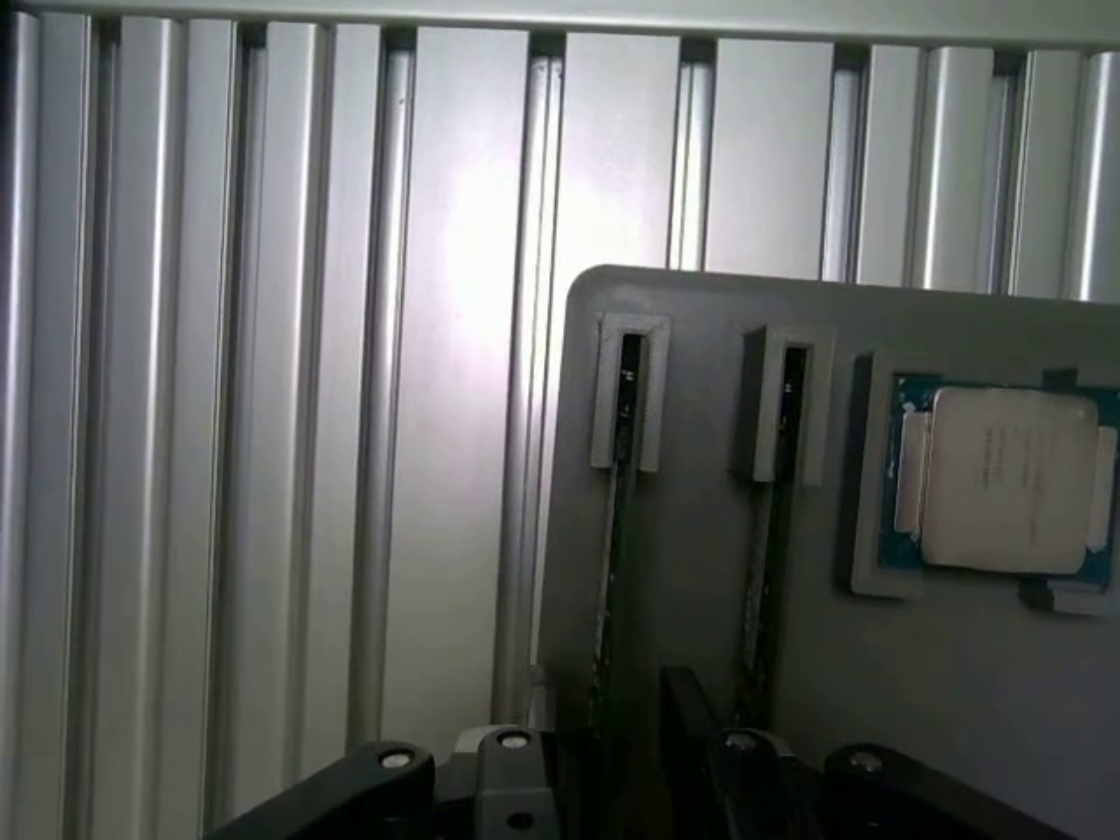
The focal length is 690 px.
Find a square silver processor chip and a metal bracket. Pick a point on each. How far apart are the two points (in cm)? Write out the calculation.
Square silver processor chip: at (1012, 450), depth: about 15.8 cm
Metal bracket: at (616, 324), depth: about 15.3 cm
Difference across the image: about 9.6 cm
Depth difference = 15.8 - 15.3 = 0.5 cm
Distance = sqrt(difference across the image^2 + depth difference^2) = sqrt(9.6^2 + 0.5^2) = 9.6 cm
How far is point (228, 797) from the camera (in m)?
0.193
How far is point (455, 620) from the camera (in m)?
0.188
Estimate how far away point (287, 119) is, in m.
0.186
